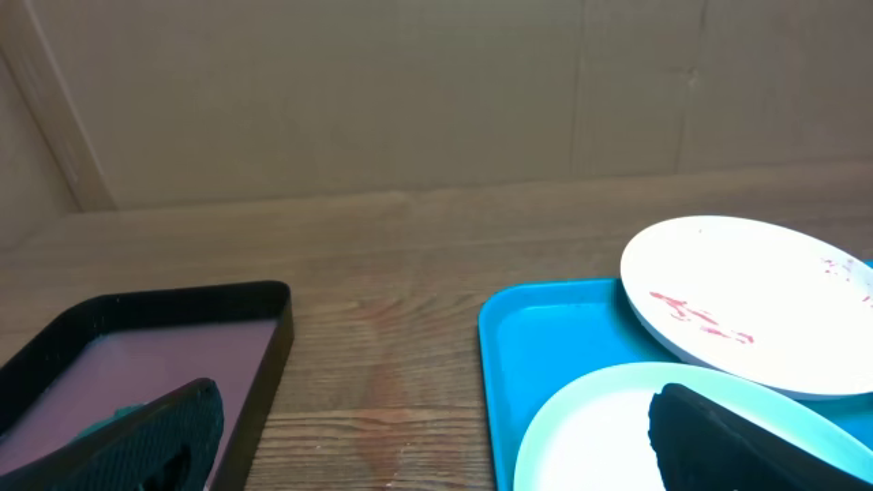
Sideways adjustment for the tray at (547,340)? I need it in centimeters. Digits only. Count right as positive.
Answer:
8.4
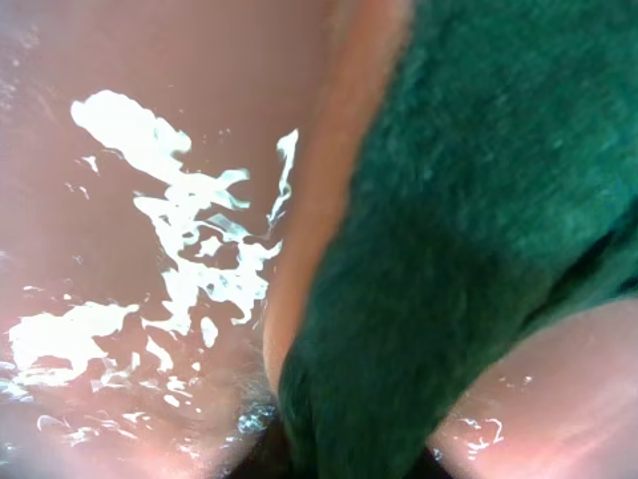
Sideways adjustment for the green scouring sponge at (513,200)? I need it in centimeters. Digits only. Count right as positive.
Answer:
3.2
